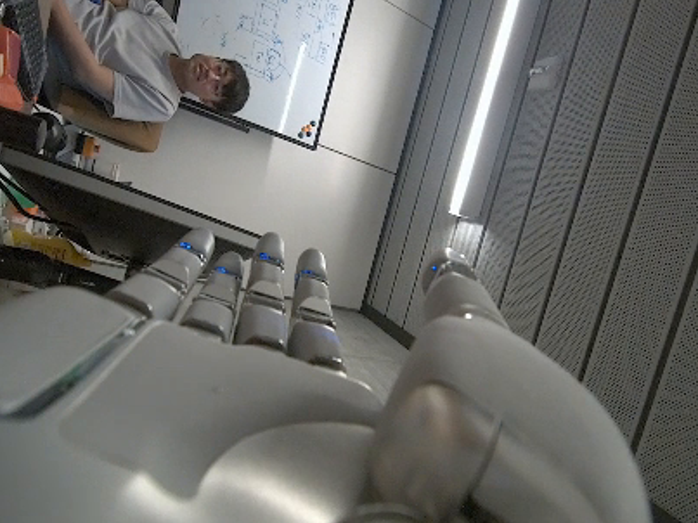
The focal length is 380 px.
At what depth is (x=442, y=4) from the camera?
2.382 meters

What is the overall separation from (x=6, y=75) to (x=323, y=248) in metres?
1.789

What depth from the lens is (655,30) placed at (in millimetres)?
1291

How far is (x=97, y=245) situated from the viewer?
747 mm

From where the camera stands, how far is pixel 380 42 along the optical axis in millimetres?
2275

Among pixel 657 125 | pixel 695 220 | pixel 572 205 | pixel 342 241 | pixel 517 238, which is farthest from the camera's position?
pixel 342 241

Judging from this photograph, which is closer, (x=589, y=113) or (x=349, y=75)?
(x=589, y=113)

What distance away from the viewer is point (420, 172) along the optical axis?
7.532 feet

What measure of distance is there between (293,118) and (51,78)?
102.9 cm

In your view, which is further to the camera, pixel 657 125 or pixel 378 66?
pixel 378 66

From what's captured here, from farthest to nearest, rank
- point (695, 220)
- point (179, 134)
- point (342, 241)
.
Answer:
point (342, 241) > point (179, 134) > point (695, 220)

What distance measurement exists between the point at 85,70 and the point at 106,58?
12.6cm

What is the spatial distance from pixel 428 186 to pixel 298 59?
940mm

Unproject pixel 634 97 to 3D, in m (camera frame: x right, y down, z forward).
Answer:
(0.971, -0.516, 1.315)

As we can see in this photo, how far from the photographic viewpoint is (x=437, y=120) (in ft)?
7.344

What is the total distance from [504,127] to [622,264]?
2.624 ft

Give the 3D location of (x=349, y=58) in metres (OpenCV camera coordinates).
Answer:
(-0.001, -1.098, 2.219)

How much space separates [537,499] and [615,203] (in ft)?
5.075

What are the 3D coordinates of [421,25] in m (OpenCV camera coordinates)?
(0.448, -1.350, 2.355)

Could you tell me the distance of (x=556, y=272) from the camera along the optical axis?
144.6cm

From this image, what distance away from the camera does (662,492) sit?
1076mm

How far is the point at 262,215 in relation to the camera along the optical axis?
220.8 centimetres
